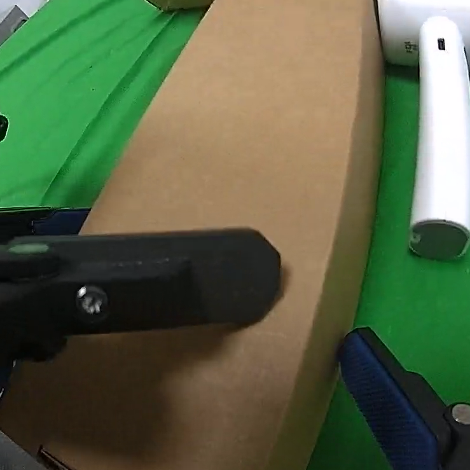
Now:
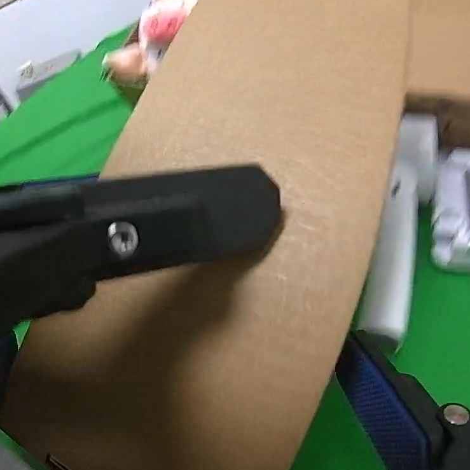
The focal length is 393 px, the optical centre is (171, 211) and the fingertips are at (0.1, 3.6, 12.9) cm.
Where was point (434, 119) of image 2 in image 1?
out of view
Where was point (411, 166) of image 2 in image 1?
[459, 23]
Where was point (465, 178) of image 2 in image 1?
out of view
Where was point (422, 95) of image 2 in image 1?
out of view
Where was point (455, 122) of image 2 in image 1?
out of view
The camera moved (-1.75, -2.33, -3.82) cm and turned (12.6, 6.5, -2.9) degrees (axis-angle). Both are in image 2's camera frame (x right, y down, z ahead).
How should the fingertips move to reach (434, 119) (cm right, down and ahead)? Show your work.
In image 1: out of view, so can't triangulate
Depth ≈ 20.5 cm
Right of the camera ≈ 16.8 cm
Down from the camera ≈ -5.9 cm
From the fingertips = (right, down, depth) - fingertips = (16.8, -5.9, 20.5) - (0.1, 3.6, 12.9) = (16.7, -9.5, 7.6) cm
Between the fingers? no
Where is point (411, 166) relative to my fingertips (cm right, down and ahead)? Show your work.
In image 1: (459, 23)
Lens distortion: too large to triangulate
Depth ≈ 19.8 cm
Right of the camera ≈ 14.1 cm
Down from the camera ≈ -2.7 cm
From the fingertips = (right, down, depth) - fingertips = (14.1, -2.7, 19.8) - (0.1, 3.6, 12.9) = (14.0, -6.3, 6.9) cm
Between the fingers? no
